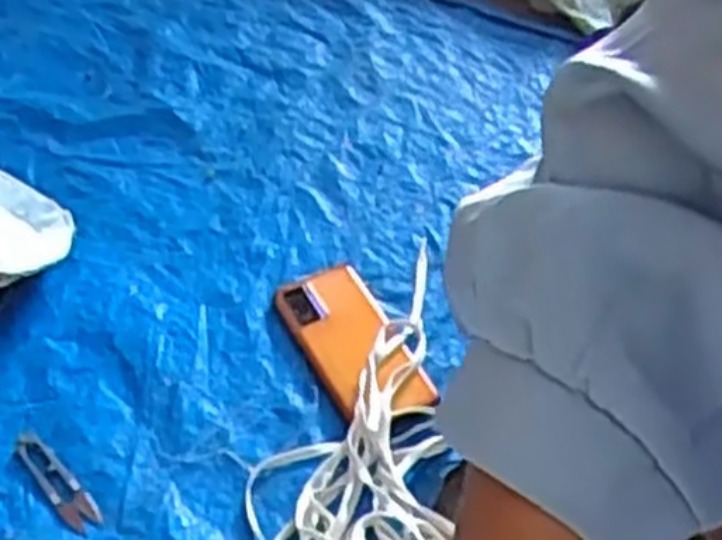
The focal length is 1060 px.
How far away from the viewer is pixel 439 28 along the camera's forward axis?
117.7cm

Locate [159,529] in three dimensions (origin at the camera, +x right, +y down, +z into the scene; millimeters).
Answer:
(-143, 185, 754)

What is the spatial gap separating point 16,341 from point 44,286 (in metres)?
0.059

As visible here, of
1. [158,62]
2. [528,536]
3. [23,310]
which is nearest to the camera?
[528,536]

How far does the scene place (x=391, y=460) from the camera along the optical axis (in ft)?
2.578

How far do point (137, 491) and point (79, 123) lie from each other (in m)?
0.434

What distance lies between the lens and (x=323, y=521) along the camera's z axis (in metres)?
0.750

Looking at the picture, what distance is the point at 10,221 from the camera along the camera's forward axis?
0.937 meters

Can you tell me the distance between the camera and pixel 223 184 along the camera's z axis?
101.4 centimetres

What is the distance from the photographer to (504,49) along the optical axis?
1140mm

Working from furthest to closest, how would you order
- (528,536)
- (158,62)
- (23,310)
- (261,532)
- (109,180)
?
(158,62), (109,180), (23,310), (261,532), (528,536)

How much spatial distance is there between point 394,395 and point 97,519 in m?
0.240

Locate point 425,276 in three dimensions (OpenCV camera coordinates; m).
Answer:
(0.056, 0.005, 0.920)

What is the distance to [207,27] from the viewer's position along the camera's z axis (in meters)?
1.164

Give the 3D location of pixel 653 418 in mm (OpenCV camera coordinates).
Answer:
(82, 41, 299)

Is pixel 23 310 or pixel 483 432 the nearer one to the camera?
pixel 483 432

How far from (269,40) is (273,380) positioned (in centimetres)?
46.1

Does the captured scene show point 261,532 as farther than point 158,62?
No

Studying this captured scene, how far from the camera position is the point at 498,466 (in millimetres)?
288

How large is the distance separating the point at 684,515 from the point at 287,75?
87.1 cm

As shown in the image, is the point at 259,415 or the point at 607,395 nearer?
the point at 607,395

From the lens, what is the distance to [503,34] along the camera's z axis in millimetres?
1155

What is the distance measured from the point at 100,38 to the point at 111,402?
494mm
